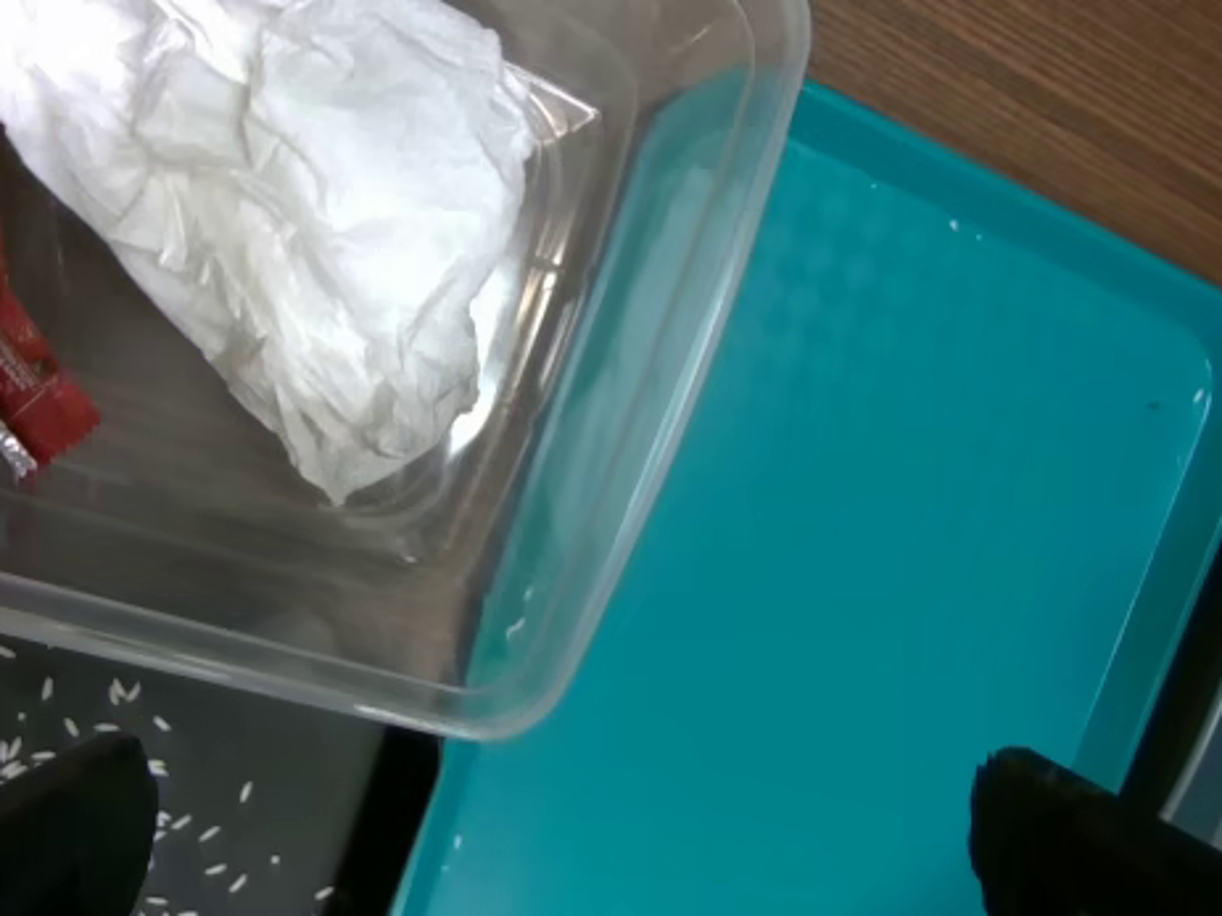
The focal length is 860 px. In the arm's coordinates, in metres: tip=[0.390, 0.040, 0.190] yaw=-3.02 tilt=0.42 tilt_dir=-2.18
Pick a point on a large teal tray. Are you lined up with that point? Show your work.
Large teal tray: at (901, 605)
Spot straight below the gripper: (395, 494)
Offset right in the picture ≈ 0.198 m
Offset up in the picture ≈ -0.052 m
Picture right, in the arm's axes = (cos(yaw), sin(yaw)) = (cos(-3.02), sin(-3.02)) = (-0.993, -0.121)
Picture up, in the arm's axes = (-sin(yaw), cos(yaw)) = (0.121, -0.993)
Move = offset right * picture right + offset up * picture up = 0.198 * (-0.993, -0.121) + (-0.052) * (0.121, -0.993) = (-0.203, 0.028) m
Target = tip + move = (0.390, 0.040) + (-0.203, 0.028) = (0.187, 0.068) m
Length of the move = sqrt((-0.203)^2 + 0.028^2) = 0.205 m
Lined up (within 0.02 m)? 0.205 >= 0.02, so no
